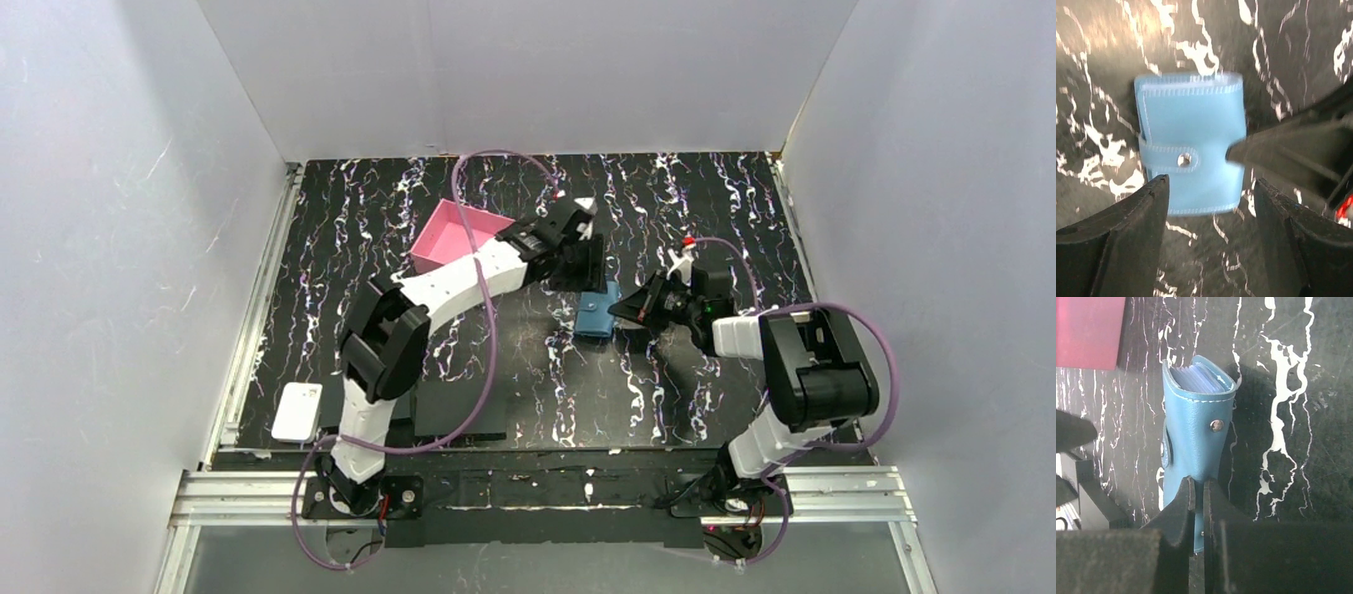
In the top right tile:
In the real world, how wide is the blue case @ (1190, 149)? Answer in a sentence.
The estimated width of the blue case @ (1190, 149) is 72mm.
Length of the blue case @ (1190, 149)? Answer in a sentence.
Physically, the blue case @ (1190, 149) is about 107mm in length.
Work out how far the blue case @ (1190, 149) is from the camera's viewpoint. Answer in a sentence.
The range from the camera to the blue case @ (1190, 149) is 189mm.
